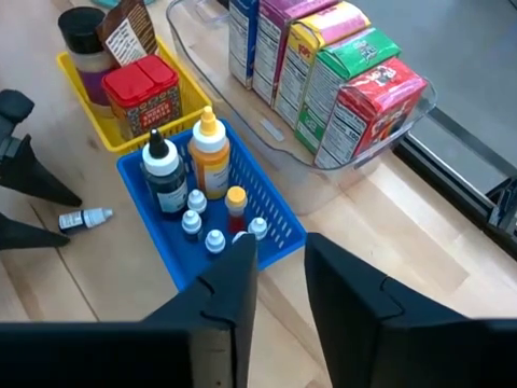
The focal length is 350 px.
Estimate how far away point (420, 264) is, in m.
0.352
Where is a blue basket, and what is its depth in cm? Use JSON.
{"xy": [185, 257], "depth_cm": 33.5}
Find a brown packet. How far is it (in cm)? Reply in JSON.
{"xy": [125, 32], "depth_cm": 34.2}
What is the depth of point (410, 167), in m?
0.408
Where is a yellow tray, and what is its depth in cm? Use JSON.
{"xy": [195, 100], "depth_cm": 37.8}
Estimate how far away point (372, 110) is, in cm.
28.2
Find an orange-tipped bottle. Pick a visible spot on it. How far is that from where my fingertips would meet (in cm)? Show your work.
Where the fingertips would meet: at (288, 253), depth ≈ 10.9 cm
Orange-tipped bottle: at (209, 143), depth ≈ 28.6 cm
Ahead = object depth - fingertip depth = 28.6 - 10.9 = 17.7 cm
Right of the fingertips ≈ -4.7 cm
Down from the fingertips ≈ -5.9 cm
Total distance = sqrt(ahead^2 + right^2 + down^2) = sqrt(17.7^2 + (-4.7)^2 + (-5.9)^2) = 19.2 cm
